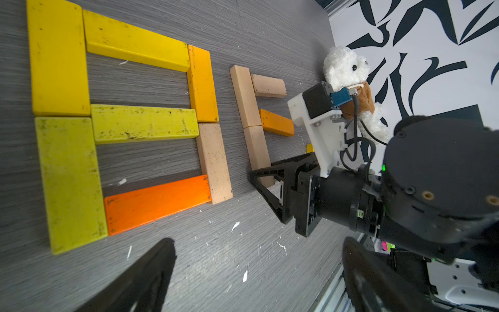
how big is the amber plank near (202, 84) lengthwise
Tell me briefly.
=> close to 9.2 cm
Is the long yellow plank near (135, 40) more than 7 cm wide, edge to edge? Write 1 for yes and 0 for no.
=> 0
Of the wide yellow plank near (58, 58) and the amber plank near (202, 84), which lies nearer to the camera? Answer in a sentence.
=> The wide yellow plank is the nearer one.
From this vantage point, how far off is the orange plank near (158, 203)? Answer in a sentence.
=> It's about 16.0 cm away.
Exceeds 1.5 cm in width: the amber plank near (202, 84)? Write 1 for yes and 0 for no.
=> 1
Which has the larger distance to the camera, the short tan plank near (268, 85) or the long yellow plank near (135, 40)? Answer in a sentence.
=> The more distant is the short tan plank.
